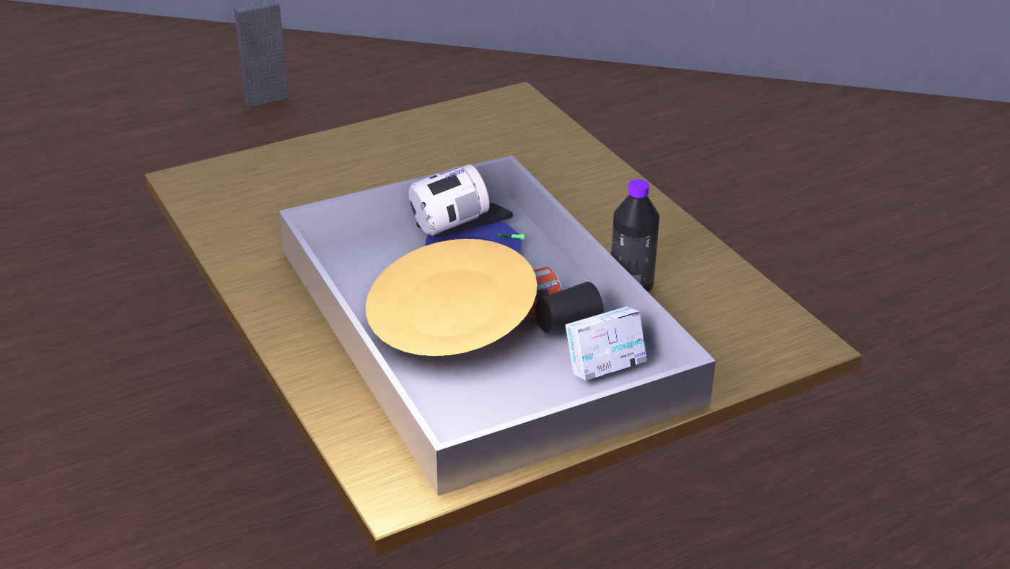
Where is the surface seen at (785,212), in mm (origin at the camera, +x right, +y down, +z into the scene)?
(794, -203, 3745)

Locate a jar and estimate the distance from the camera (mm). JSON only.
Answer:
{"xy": [449, 198], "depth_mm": 1982}

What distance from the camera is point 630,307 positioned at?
6.232ft

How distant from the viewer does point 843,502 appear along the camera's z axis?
9.201 feet

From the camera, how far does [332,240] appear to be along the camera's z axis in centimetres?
209.1

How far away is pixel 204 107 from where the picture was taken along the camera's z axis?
423.9 cm

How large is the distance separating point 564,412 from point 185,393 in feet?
5.397

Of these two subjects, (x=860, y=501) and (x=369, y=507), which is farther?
(x=860, y=501)

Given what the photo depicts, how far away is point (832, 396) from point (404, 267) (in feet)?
4.965

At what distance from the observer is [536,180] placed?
2.107 metres

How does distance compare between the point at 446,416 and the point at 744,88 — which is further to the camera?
the point at 744,88

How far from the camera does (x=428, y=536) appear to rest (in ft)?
8.905

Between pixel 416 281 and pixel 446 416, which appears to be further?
pixel 416 281

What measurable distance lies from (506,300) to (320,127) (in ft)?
7.951

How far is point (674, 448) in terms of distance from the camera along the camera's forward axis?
9.636ft

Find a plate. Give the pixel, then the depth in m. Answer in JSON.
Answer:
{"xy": [451, 297], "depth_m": 1.864}

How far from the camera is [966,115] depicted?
4.231m

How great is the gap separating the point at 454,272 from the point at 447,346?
0.530ft

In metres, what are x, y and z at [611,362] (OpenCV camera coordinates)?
(0.145, 0.107, 1.803)
